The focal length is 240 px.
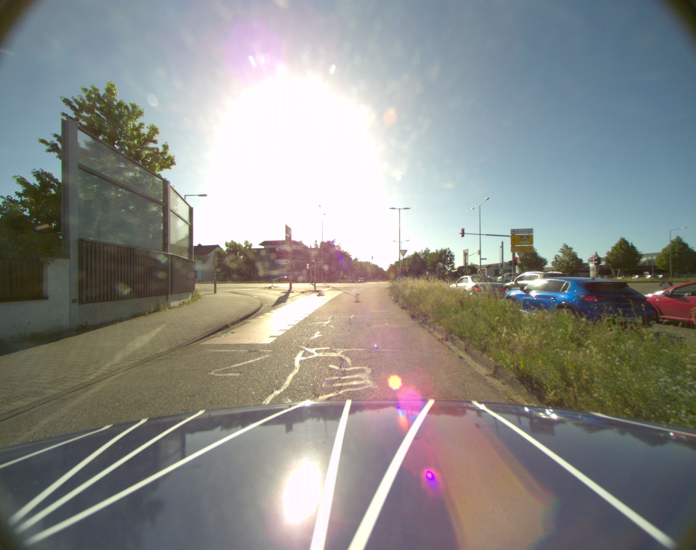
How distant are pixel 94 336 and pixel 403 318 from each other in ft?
30.3

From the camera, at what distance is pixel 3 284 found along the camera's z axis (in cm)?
531

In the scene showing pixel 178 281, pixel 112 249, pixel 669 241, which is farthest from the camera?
pixel 669 241

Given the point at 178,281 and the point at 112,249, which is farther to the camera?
the point at 178,281

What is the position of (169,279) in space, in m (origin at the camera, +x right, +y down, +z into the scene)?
(-7.76, 0.08, 10.56)

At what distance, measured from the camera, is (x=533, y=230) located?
23456mm

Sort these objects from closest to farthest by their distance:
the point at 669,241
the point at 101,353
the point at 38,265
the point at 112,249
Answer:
the point at 101,353
the point at 38,265
the point at 112,249
the point at 669,241

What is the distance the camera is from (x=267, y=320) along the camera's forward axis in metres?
9.54

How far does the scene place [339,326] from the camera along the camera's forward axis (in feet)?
25.9

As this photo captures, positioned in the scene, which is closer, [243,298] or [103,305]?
[103,305]

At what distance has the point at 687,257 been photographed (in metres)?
53.5

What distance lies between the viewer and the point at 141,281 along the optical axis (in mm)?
8796

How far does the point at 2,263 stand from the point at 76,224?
1779 mm

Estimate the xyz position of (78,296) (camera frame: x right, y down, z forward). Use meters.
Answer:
(-7.27, 0.51, 6.56)

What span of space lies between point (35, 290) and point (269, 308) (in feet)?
25.9

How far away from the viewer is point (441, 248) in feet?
256

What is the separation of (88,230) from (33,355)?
17.1 feet

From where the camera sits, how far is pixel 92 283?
6.94 meters

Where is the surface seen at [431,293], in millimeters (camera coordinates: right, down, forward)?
(3604, 686, 10733)

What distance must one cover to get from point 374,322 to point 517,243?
72.3 ft

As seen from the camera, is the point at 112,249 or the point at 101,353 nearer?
the point at 101,353

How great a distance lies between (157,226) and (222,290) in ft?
52.3

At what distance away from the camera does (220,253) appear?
195ft
